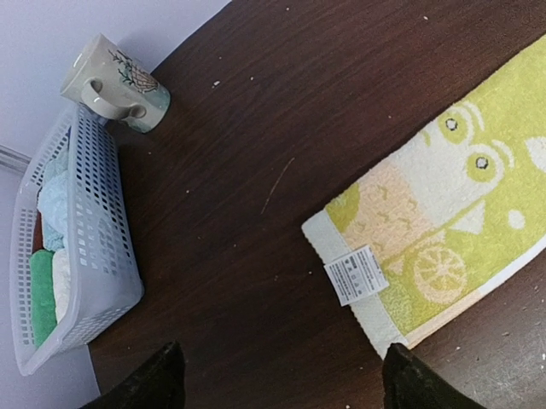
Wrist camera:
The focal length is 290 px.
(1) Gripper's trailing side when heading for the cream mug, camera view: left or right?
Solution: right
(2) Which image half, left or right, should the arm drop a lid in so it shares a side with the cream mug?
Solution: left
